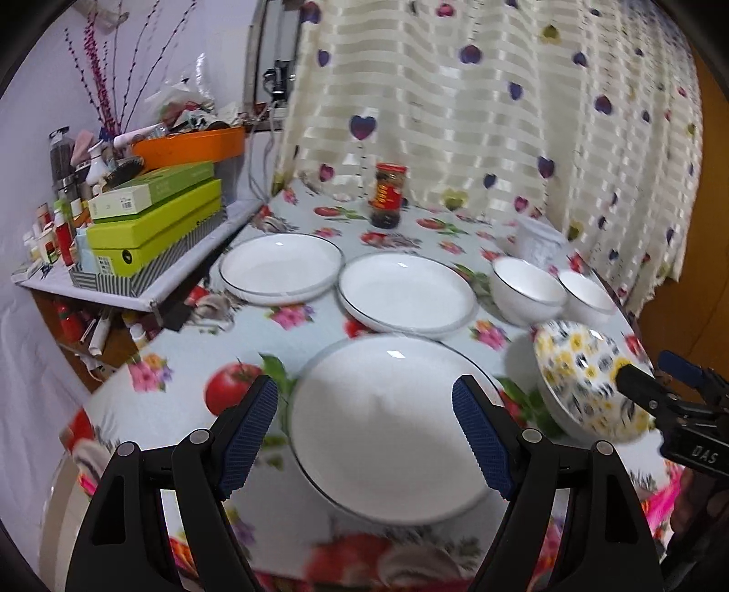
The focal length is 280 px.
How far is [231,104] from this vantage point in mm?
529

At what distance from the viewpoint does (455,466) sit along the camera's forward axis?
0.19m

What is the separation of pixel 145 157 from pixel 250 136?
0.955 ft

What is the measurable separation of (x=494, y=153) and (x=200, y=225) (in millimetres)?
706

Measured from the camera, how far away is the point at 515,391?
256mm

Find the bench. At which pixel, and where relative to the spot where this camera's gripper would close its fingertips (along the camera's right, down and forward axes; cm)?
[182, 400], offset (-16.7, 5.3, 8.1)

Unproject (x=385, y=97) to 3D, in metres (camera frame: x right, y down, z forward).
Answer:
(0.052, -0.478, 0.513)

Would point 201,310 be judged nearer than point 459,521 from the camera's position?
No

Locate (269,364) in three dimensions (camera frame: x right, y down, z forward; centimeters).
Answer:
(-9.3, 5.8, 26.3)

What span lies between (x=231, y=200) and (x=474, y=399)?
791 mm

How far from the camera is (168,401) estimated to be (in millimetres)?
205

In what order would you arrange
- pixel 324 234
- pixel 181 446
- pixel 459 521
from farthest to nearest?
pixel 324 234, pixel 459 521, pixel 181 446

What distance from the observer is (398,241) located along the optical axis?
52.8cm

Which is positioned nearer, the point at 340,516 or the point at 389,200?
the point at 340,516

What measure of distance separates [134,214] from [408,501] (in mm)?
486

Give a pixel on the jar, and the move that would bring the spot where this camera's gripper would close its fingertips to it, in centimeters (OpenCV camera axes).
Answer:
[386, 196], offset (4.9, -25.5, 40.6)

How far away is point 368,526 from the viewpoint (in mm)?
150

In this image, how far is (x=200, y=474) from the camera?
5.3 cm

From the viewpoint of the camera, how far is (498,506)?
15.8cm
